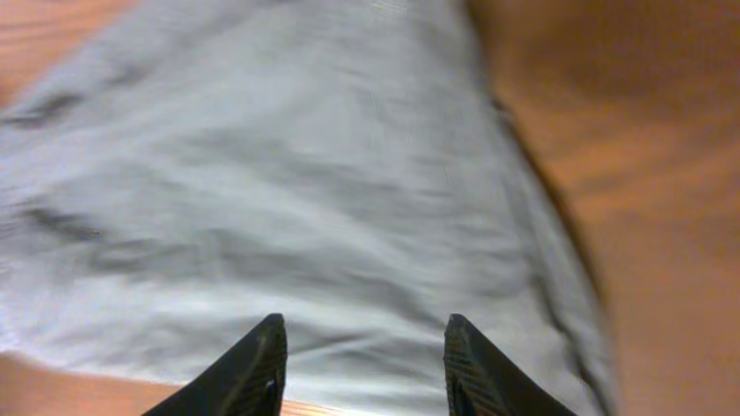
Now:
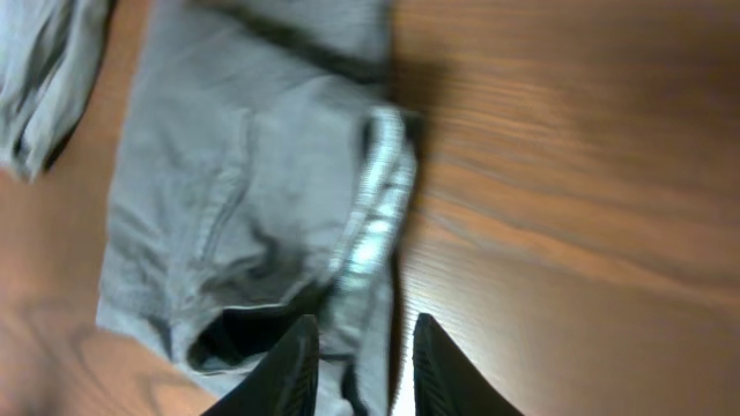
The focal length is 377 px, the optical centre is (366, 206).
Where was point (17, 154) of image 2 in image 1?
out of view
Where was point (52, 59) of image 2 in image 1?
out of view
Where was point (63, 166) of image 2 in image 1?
out of view
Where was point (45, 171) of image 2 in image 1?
out of view
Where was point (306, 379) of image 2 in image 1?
on the gripper
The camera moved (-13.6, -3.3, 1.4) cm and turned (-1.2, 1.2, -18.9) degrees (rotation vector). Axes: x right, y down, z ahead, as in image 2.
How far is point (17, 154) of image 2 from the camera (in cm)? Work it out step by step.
In image 1: out of view, so can't triangulate
Depth ≈ 39.5 cm
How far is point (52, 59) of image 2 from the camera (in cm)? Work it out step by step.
In image 1: out of view, so can't triangulate
Depth ≈ 37.0 cm
